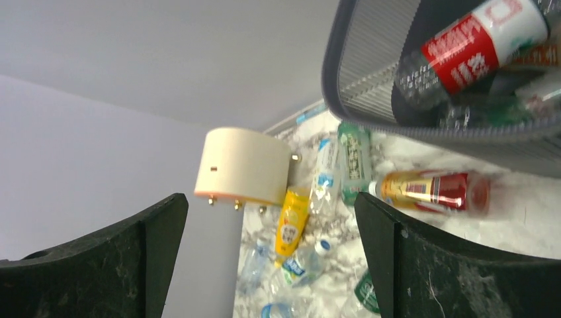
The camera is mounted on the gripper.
Is it the case that pixel column 406, row 93 lies farther from the camera than pixel column 462, row 172? (Y/N)
=> N.
What's the depth of pixel column 108, row 111 in this frame, in m? A rough figure will do. Just the number.
=> 0.90
Say how far pixel column 462, row 172 is from pixel column 373, row 81. Use m. A rough figure will do. Just the number.
=> 0.19
What distance separates pixel column 395, row 181 from the camera, in m? A rough figure will do. Just the number.
=> 0.47
How far does the camera sit from pixel column 373, row 81, in m? A rough figure will do. Just the number.
=> 0.32
